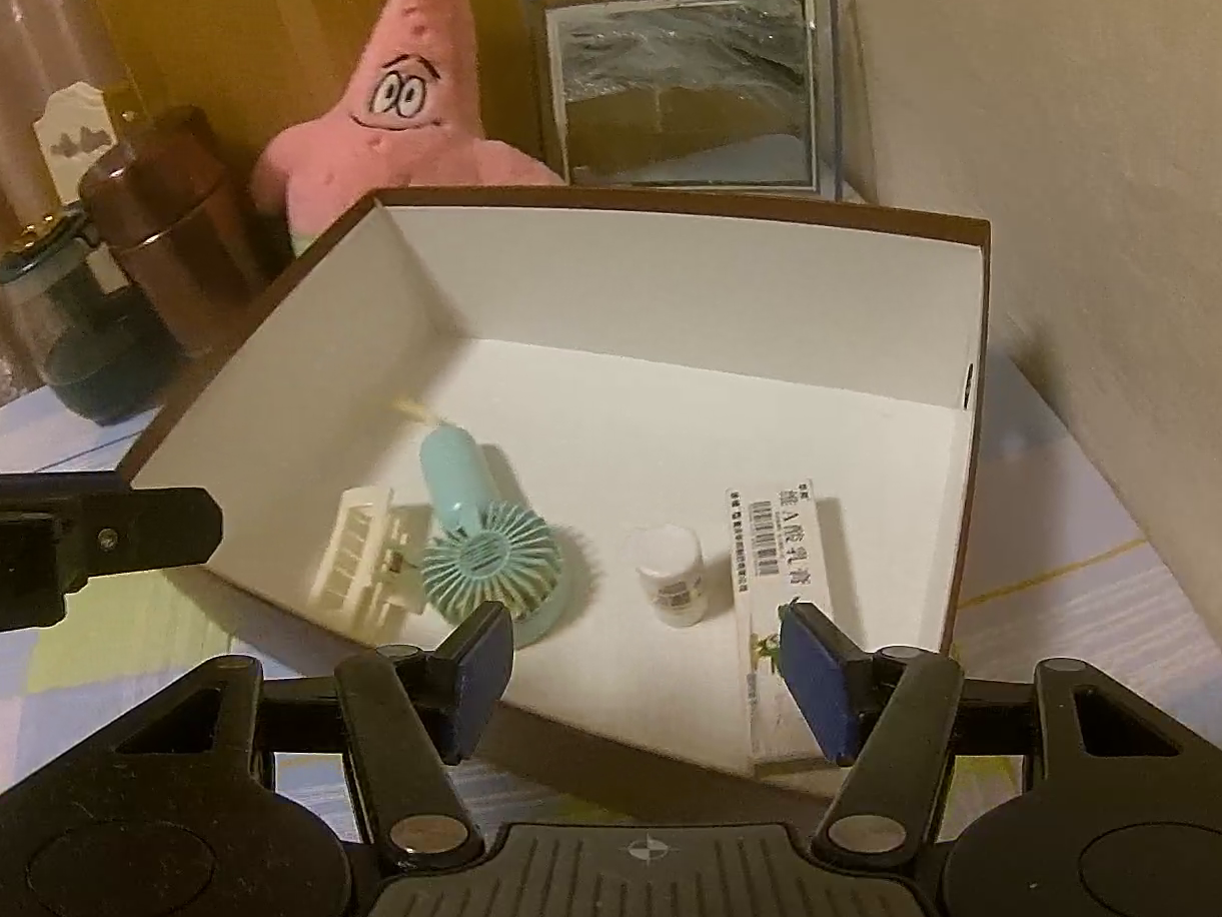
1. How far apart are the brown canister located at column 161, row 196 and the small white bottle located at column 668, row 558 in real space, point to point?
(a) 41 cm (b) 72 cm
a
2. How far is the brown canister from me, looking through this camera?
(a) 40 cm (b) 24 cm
a
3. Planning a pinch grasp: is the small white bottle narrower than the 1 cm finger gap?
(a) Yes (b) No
b
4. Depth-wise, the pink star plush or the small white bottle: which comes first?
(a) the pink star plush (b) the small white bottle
b
